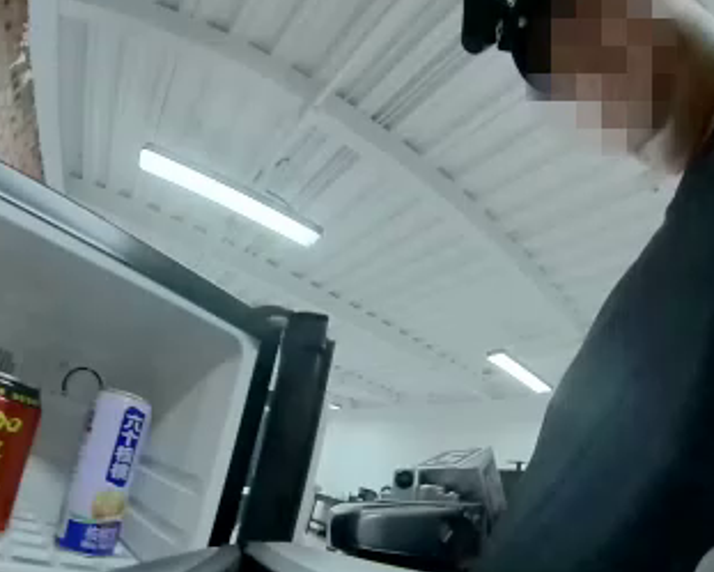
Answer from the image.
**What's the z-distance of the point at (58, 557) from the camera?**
0.14 m

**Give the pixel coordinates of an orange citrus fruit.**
I can't find the orange citrus fruit in this picture.

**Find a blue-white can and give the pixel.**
(104, 472)

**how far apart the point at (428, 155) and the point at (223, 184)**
1.19 m

